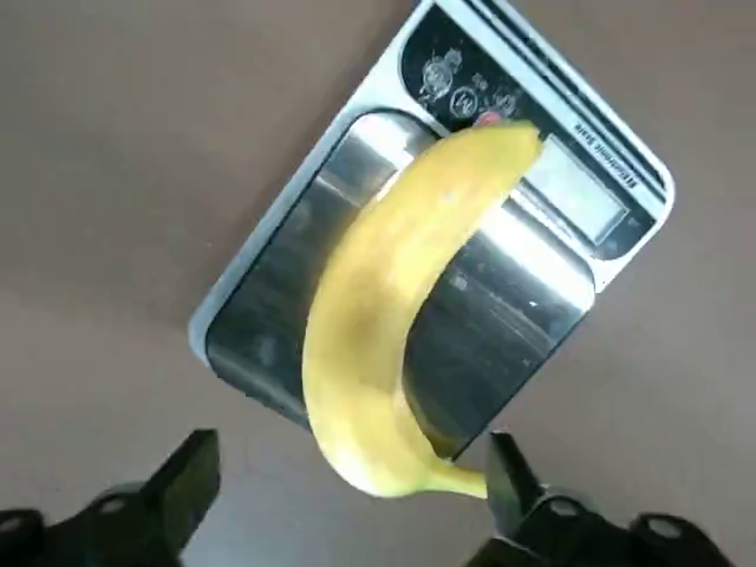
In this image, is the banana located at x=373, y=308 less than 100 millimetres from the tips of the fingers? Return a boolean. true
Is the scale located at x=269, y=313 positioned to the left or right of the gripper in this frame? left
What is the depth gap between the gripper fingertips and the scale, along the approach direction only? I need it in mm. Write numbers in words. sixty-one millimetres
